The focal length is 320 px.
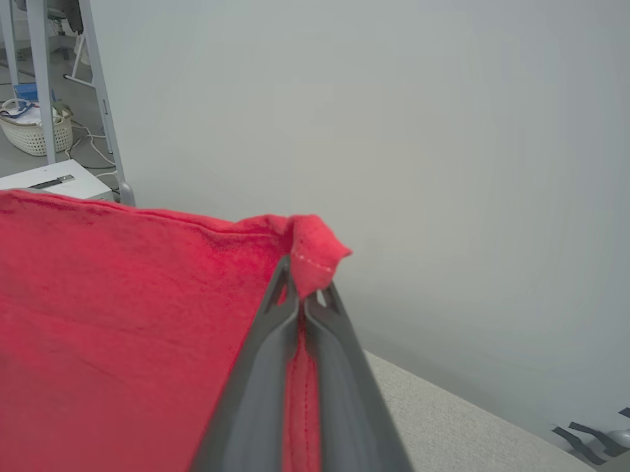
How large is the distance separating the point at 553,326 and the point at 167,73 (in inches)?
30.85

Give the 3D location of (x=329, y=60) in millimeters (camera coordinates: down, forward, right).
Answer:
(-245, 451, 19)

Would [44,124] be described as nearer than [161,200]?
No

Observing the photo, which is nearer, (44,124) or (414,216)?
(414,216)

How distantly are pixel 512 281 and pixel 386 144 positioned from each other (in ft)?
0.91

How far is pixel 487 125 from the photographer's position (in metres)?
0.41

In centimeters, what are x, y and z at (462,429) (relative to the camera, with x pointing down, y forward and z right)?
(22.5, 38.4, 17.1)

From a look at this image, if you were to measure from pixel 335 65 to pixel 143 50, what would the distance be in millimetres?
394

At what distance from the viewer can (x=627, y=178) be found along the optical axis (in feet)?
1.24

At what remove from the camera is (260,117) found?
1.786 feet

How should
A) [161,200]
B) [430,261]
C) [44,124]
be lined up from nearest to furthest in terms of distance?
[430,261] < [161,200] < [44,124]

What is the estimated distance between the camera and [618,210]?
39.7 centimetres

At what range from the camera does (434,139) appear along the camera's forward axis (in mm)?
446

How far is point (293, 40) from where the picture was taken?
0.46m

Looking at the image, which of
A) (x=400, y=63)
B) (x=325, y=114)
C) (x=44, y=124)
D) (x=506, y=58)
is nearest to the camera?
(x=506, y=58)

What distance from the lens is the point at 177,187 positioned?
743mm

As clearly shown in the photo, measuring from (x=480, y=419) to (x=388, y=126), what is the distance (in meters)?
0.40

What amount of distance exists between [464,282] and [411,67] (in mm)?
335

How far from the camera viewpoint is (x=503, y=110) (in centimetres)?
39.7

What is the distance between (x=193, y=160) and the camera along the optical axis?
669 mm

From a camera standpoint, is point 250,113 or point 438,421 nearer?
point 438,421

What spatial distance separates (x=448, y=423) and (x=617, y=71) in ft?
1.38

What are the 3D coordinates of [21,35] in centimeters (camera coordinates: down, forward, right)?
(-163.9, 233.1, -237.2)
